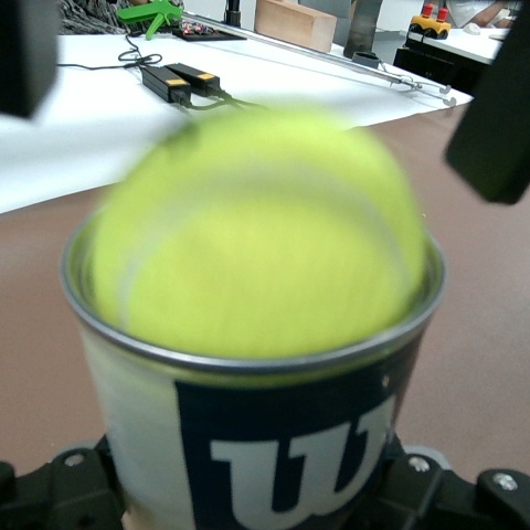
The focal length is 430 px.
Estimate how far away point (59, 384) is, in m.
0.28
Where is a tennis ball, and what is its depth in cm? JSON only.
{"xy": [265, 236], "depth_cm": 8.1}
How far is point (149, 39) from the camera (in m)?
1.01
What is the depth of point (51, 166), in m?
0.51
